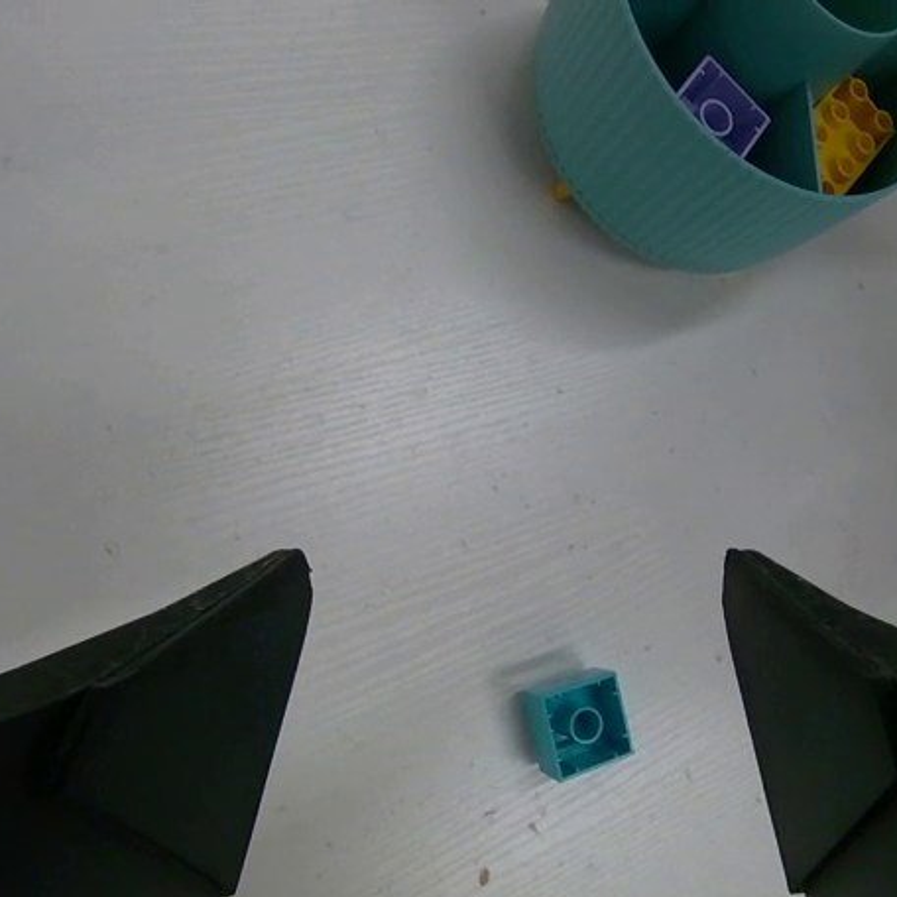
<question>Please report the distance between the fingertips and the small teal lego seen at (577, 717).</question>
<answer>approximately 0.160 m</answer>
<question>Say whether the purple lego seen at (713, 93) is left of the gripper.</question>
<answer>no</answer>
<question>Estimate how far from the lens the purple lego seen at (713, 93) is.</question>
<answer>approximately 0.268 m</answer>
